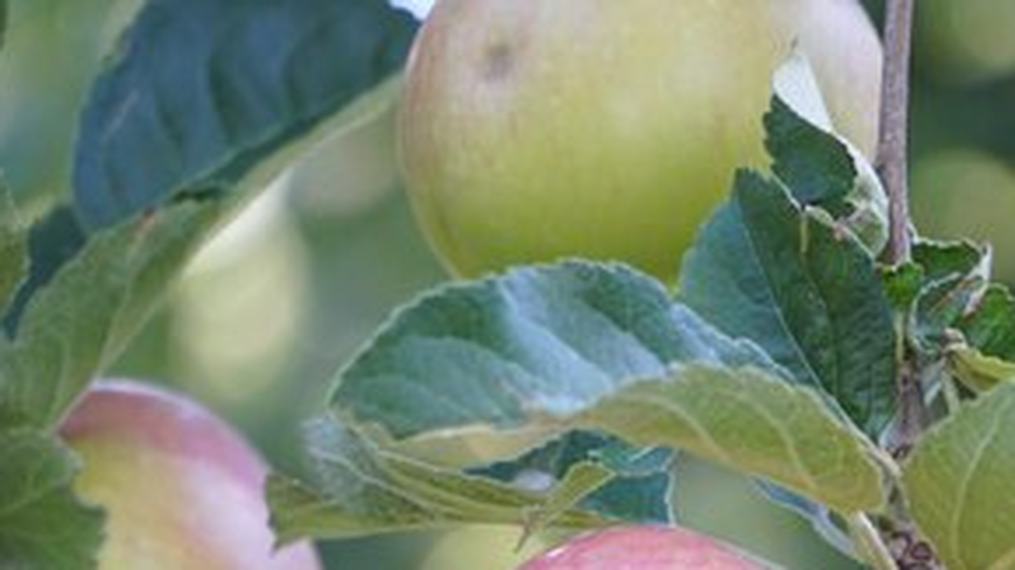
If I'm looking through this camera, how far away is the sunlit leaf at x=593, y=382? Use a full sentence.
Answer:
The estimated depth of the sunlit leaf at x=593, y=382 from the camera is 545 millimeters.
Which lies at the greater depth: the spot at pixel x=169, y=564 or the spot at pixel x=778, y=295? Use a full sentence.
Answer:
In this photo, of the spot at pixel x=169, y=564 and the spot at pixel x=778, y=295, the more distant one is the spot at pixel x=169, y=564.
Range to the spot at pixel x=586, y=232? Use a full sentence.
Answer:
In this image, the depth of the spot at pixel x=586, y=232 is roughly 664 millimeters.
